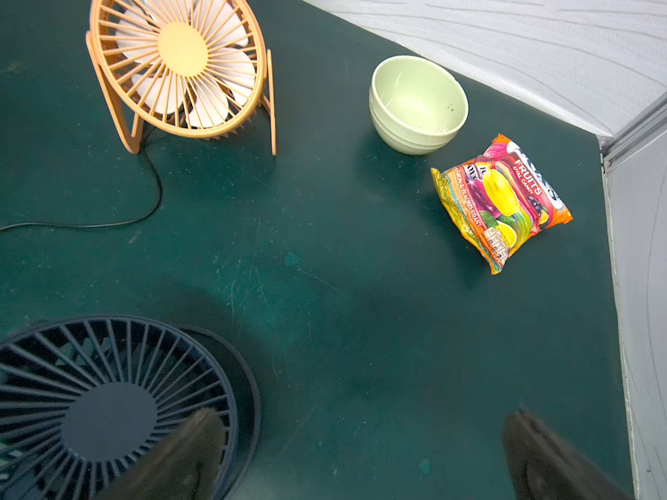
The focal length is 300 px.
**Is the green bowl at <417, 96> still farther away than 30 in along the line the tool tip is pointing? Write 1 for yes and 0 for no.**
0

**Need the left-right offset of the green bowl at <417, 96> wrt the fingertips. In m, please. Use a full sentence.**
I need to move sideways to line up with the green bowl at <417, 96>, and the move is 0.075 m to the right.

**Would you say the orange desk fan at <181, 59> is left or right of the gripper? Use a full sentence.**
From the hand's current position, the orange desk fan at <181, 59> is to the left.

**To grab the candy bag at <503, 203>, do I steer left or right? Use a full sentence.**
To bring the tool in line with the candy bag at <503, 203>, nudge it right.

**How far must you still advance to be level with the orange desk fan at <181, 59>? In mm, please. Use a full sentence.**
The gripper's remaining advance to be level with the orange desk fan at <181, 59> is 242 mm.

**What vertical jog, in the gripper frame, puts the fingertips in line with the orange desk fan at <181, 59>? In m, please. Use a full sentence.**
The up/down move of the end effector in its own frame that lines it up with the orange desk fan at <181, 59> is 0.117 m up.

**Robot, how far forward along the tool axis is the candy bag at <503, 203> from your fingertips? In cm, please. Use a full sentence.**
The axial distance from the jaws to the candy bag at <503, 203> is 26.4 cm.

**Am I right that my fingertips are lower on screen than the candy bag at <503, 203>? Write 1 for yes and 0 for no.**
1.

